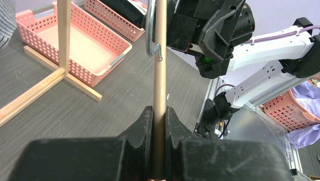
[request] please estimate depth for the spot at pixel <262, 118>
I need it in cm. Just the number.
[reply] 87.7
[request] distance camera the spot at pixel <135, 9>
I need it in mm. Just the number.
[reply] 781
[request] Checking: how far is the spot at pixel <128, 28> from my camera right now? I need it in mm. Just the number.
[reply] 702
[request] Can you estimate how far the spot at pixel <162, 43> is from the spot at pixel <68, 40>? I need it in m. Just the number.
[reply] 0.349
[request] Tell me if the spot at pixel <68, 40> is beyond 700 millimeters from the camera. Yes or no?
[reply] No
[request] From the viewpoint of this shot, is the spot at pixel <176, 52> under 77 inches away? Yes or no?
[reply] Yes
